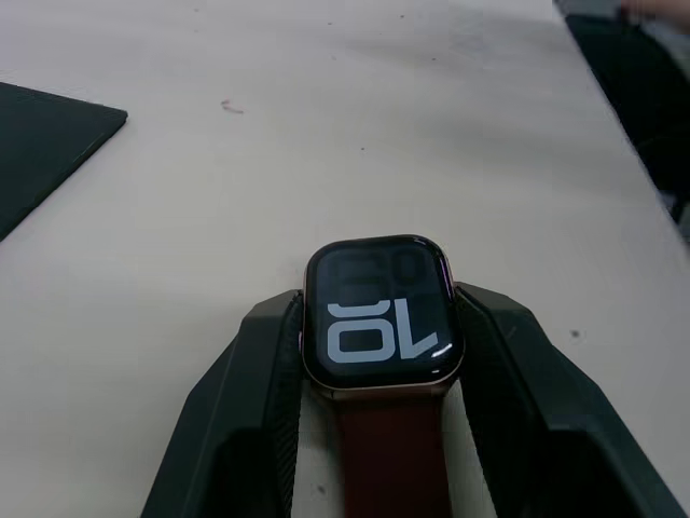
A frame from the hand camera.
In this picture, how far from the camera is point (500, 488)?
6.9 centimetres.
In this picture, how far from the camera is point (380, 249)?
10.3 centimetres.
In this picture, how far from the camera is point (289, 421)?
7.6 centimetres.
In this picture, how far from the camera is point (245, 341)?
7.5 centimetres.
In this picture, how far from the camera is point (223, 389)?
6.5 centimetres.
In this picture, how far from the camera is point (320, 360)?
8.6 centimetres.
